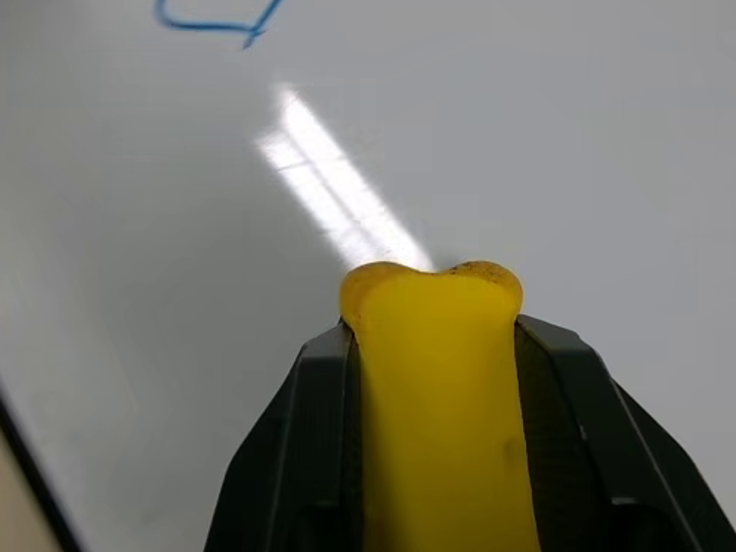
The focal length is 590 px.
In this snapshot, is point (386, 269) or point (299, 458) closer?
point (299, 458)

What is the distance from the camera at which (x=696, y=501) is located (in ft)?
0.200

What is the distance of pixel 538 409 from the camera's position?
3.22 inches

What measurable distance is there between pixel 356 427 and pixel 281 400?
0.011m

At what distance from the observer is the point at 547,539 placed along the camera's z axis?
0.076 meters

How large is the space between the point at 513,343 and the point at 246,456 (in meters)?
0.049

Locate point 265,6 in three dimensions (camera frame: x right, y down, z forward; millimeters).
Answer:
(-29, -77, 169)

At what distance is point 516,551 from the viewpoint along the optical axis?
3.13 inches

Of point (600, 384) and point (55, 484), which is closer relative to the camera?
point (600, 384)

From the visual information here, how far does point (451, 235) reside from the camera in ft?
0.481

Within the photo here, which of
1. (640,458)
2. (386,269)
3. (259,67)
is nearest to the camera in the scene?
(640,458)

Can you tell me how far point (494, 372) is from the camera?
0.306ft

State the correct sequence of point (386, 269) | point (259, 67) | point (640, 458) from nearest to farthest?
point (640, 458), point (386, 269), point (259, 67)

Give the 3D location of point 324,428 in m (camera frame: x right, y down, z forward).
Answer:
(-0.005, 0.018, 0.069)

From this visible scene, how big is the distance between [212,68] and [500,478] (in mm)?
133

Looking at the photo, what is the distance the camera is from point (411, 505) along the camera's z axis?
3.20 inches

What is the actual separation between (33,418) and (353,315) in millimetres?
86

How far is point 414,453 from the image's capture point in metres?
0.085

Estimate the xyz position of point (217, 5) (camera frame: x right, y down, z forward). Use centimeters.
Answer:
(-4.3, -7.8, 16.8)

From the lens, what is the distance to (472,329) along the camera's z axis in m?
0.097

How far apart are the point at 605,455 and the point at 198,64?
146 mm

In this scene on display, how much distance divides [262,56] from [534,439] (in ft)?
0.422

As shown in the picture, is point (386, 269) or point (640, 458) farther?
point (386, 269)
